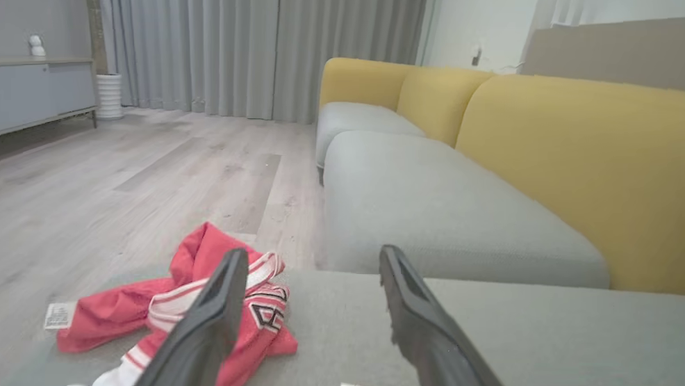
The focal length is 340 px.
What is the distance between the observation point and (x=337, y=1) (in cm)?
349.7

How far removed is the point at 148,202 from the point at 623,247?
1631mm

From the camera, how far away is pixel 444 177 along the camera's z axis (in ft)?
3.323

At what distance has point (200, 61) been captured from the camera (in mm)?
3524

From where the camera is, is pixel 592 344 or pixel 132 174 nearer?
pixel 592 344

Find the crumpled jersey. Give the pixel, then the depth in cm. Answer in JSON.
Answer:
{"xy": [259, 341], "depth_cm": 28.8}

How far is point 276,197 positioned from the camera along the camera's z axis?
1.690m

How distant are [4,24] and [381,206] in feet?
9.356

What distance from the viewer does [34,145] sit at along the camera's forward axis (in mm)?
1993

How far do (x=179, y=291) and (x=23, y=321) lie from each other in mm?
843

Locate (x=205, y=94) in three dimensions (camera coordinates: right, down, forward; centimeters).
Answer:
(-146.4, -104.6, 361.9)

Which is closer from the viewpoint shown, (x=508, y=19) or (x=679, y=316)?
(x=679, y=316)

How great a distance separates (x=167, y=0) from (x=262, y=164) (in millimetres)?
2357

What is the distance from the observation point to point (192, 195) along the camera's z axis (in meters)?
1.587

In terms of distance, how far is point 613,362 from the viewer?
0.368m

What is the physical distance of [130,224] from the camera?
4.109ft

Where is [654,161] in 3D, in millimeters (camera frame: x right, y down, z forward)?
(648, -66, 747)
